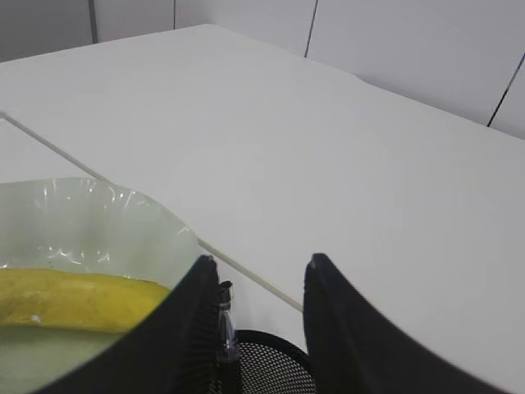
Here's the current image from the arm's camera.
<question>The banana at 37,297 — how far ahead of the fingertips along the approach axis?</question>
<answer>4.8 inches</answer>
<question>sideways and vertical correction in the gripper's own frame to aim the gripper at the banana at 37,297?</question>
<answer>5.9 inches to the left, 4.4 inches down</answer>
